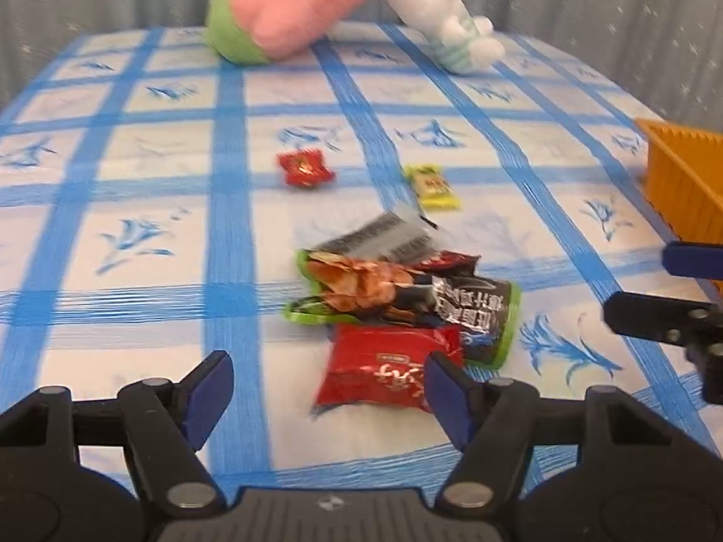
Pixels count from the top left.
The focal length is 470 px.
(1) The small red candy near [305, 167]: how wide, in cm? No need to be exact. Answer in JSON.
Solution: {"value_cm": 3}
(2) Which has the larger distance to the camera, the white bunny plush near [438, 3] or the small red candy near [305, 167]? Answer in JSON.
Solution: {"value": "white bunny plush"}
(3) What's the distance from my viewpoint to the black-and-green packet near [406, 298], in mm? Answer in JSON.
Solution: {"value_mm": 214}
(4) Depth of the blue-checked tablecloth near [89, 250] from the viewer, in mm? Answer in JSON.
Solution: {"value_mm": 265}
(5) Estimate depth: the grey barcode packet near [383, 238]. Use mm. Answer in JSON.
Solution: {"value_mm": 262}
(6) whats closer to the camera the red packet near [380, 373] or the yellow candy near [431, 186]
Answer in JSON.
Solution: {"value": "red packet"}
